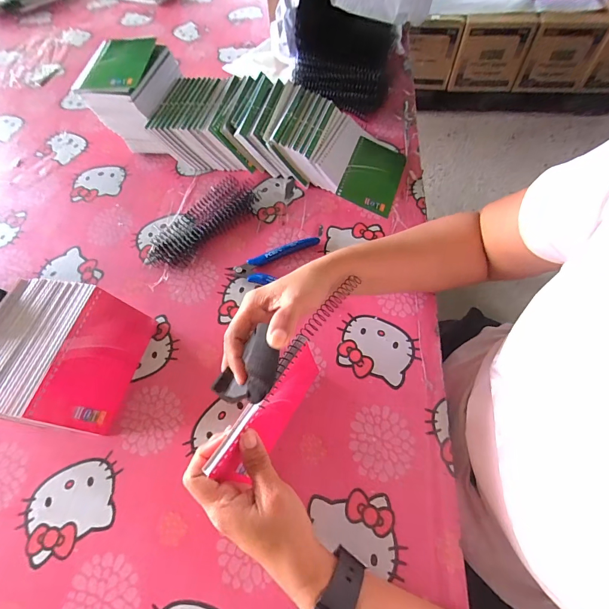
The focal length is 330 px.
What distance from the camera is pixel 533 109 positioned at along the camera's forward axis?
1.81 metres

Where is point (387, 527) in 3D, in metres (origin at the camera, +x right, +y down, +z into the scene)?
(0.073, 0.197, 0.296)

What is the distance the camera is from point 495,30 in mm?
1518

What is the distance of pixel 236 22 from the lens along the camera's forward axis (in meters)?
0.76

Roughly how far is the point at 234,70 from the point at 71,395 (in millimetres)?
666

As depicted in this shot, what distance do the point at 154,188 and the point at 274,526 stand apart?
18.83 inches

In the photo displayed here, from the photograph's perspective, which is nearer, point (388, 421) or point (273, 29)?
point (388, 421)

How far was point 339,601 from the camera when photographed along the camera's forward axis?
227 millimetres

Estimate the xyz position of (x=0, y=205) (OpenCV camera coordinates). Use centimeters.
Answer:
(-45.6, -14.8, 50.2)

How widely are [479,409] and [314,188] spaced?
0.35 m

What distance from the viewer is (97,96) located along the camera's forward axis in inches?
18.01

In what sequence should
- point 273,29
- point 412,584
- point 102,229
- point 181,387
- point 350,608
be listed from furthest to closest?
point 273,29 → point 102,229 → point 181,387 → point 412,584 → point 350,608

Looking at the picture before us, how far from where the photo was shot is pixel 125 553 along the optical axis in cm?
29.4

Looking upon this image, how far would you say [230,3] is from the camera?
785 mm

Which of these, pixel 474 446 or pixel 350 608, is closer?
pixel 350 608

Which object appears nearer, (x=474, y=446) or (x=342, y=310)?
(x=474, y=446)

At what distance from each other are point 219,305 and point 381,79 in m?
0.46

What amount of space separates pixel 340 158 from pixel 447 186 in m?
1.34

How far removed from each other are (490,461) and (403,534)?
10.0 cm

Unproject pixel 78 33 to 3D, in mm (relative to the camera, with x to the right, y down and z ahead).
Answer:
(-507, -609, 752)

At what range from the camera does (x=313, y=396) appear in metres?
0.35

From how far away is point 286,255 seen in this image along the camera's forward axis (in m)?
0.43

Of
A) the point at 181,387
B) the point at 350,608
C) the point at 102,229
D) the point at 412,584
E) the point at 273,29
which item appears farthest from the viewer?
the point at 273,29
